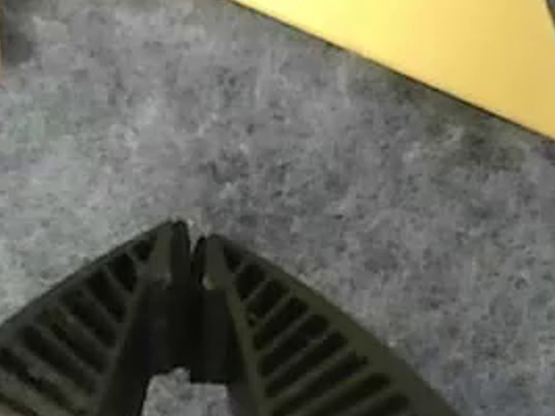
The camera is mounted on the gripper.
Which is nearer to us in this shot, point (398, 377) or point (533, 127)?
Point (398, 377).

Figure out whether point (266, 156) or point (330, 338) is nearer the camera.
Point (330, 338).

how far away is point (90, 185) from the camera in this shot
Use metres.
Approx. 0.137 m.

What's the 3D distance point (266, 156) to point (90, 185) (metres)?
Approx. 0.026 m.

Depth reading at point (446, 38) (metres)?
Approx. 0.133 m.

camera to point (212, 363) distance pls
Use metres.
Approx. 0.120 m.

